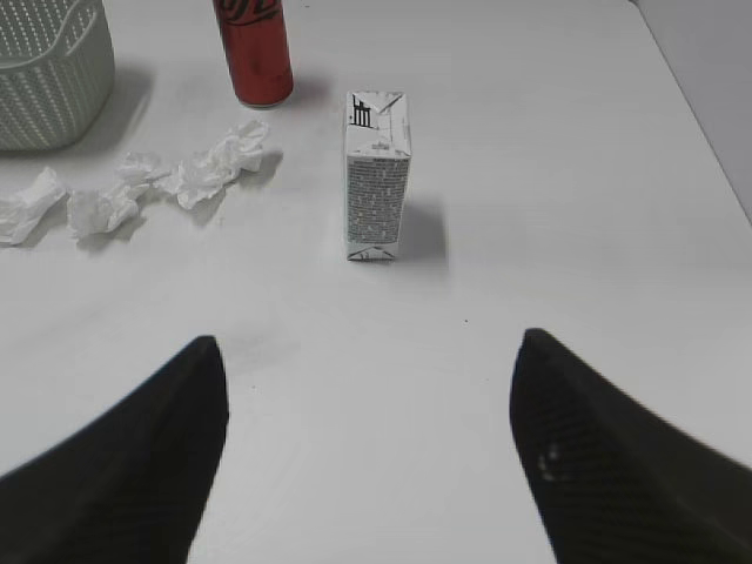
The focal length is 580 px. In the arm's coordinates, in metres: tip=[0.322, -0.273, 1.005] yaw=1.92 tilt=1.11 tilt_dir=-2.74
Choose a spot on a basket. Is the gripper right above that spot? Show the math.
Basket: pixel (55, 44)
Going straight down, the gripper lands: below the picture
Gap right in the picture ≈ -0.238 m
Gap up in the picture ≈ 0.338 m
Picture right, in the arm's axes = (cos(yaw), sin(yaw)) = (cos(1.92), sin(1.92)) = (-0.342, 0.940)
Picture up, in the arm's axes = (-sin(yaw), cos(yaw)) = (-0.940, -0.342)
Move = gap right * picture right + gap up * picture up = -0.238 * (-0.342, 0.940) + 0.338 * (-0.940, -0.342) = (-0.236, -0.339) m
Goal = tip + move = (0.322, -0.273) + (-0.236, -0.339) = (0.086, -0.612) m
Distance to move = sqrt((-0.236)^2 + (-0.339)^2) = 0.413 m
Lined up (within 0.02 m)? 0.413 >= 0.02, so no
